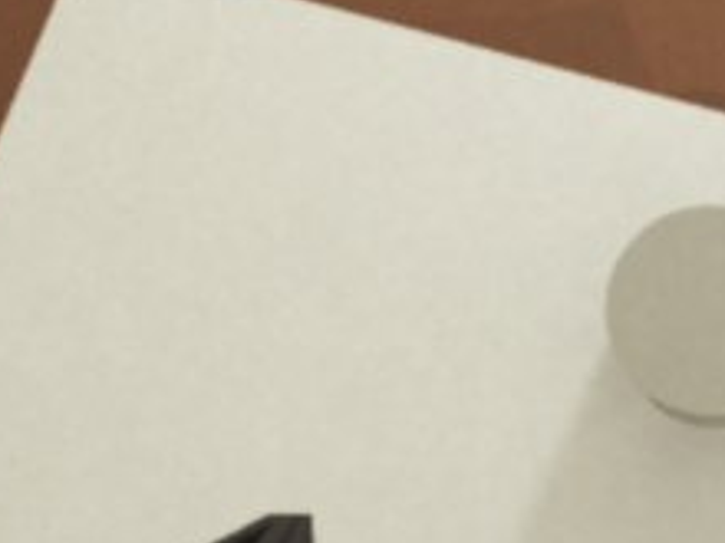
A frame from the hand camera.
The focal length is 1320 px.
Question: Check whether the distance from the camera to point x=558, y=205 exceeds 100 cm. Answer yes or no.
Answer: No

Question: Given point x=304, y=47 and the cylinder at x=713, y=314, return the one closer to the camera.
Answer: Of point x=304, y=47 and the cylinder at x=713, y=314, nearest the camera position is the cylinder at x=713, y=314.

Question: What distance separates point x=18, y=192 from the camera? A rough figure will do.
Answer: From the viewpoint of this photo, point x=18, y=192 is 49 cm away.

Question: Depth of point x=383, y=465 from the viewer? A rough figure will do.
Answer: Point x=383, y=465 appears at a camera distance of 44 cm.

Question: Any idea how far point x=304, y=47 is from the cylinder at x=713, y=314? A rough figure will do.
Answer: From point x=304, y=47 to the cylinder at x=713, y=314 it is 19 cm.

